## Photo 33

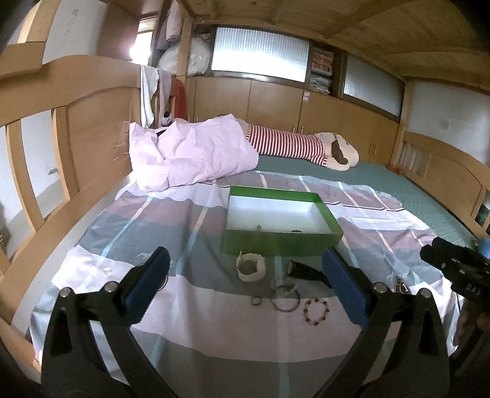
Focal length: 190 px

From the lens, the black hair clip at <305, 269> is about 35.4 cm away.
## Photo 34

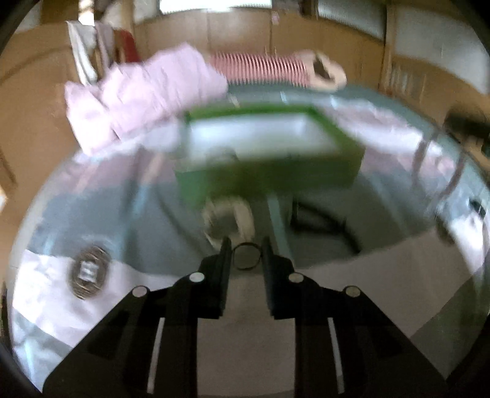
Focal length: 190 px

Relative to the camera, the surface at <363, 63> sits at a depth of 100.1 cm.
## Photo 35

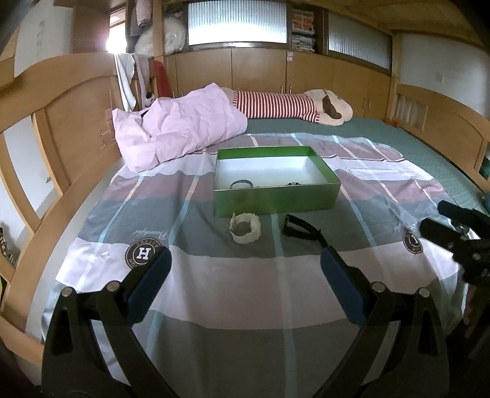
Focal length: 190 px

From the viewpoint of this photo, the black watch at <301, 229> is 36.3 cm away.
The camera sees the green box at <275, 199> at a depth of 37.8 cm.
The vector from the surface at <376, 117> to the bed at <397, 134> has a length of 40.6 cm.
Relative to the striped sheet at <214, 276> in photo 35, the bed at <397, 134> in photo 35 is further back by 71.4 cm.
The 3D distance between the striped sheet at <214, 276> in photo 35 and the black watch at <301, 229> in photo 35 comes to 19.2 cm.
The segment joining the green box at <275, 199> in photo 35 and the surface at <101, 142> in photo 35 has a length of 58.1 cm.
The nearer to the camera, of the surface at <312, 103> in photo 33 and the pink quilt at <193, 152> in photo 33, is the pink quilt at <193, 152> in photo 33.
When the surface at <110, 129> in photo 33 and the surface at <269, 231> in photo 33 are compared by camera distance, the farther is the surface at <110, 129> in photo 33.
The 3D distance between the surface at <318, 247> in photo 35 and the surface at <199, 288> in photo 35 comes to 22.2 cm.
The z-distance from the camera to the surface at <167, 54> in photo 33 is 97.3 cm.
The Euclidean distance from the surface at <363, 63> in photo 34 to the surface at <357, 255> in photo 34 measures 159.4 cm.
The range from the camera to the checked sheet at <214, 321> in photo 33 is 25.3 cm.
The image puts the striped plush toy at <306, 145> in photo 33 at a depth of 110.4 cm.
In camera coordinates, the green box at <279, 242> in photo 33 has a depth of 38.7 cm.
